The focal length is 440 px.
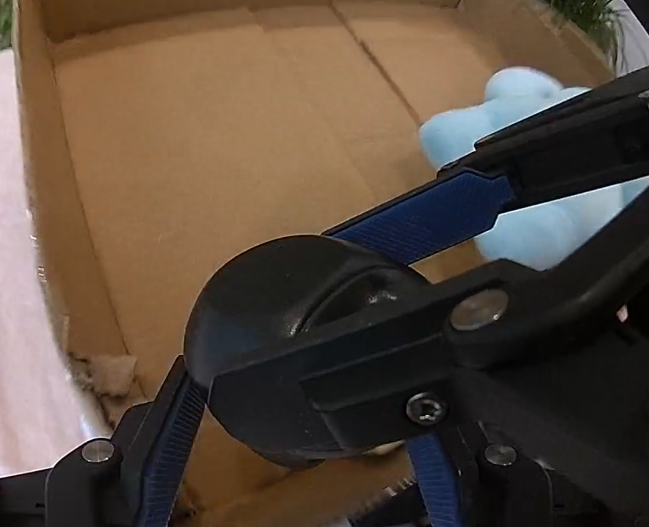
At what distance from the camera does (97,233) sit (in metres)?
0.197

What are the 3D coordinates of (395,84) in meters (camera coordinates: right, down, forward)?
(0.056, -0.137, 0.317)

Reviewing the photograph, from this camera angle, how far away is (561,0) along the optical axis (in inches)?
47.01

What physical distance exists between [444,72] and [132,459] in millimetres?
365

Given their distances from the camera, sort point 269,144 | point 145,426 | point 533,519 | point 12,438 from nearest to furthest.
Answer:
1. point 533,519
2. point 145,426
3. point 12,438
4. point 269,144

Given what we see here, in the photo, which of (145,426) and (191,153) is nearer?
(145,426)

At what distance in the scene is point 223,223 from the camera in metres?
0.222

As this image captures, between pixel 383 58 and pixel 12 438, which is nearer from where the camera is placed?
pixel 12 438

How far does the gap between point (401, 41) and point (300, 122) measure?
0.516ft

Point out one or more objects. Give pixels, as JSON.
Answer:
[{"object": "cardboard box", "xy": [36, 169]}]

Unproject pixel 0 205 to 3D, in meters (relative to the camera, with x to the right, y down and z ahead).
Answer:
(-0.270, -0.048, 0.295)

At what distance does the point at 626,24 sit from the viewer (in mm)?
1353

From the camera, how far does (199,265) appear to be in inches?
8.20

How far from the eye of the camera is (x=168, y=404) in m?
0.090

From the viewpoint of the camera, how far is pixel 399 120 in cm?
29.8

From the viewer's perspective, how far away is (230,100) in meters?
0.263

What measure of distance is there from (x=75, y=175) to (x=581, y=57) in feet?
1.367
